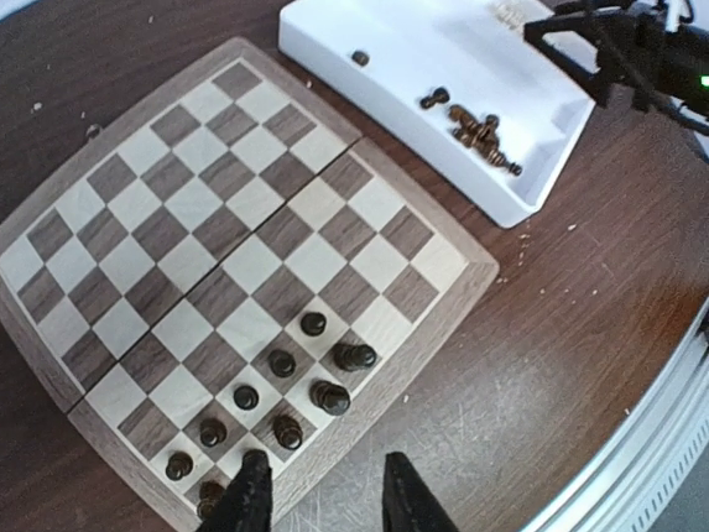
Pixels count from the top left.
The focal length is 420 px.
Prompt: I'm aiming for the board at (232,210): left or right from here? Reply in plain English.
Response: Pretty sure it's left.

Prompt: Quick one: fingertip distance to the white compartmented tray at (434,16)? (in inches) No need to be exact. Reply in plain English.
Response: My estimate: 17 in.

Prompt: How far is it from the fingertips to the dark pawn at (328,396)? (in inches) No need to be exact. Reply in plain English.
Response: My estimate: 4 in.

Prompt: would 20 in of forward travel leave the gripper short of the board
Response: No

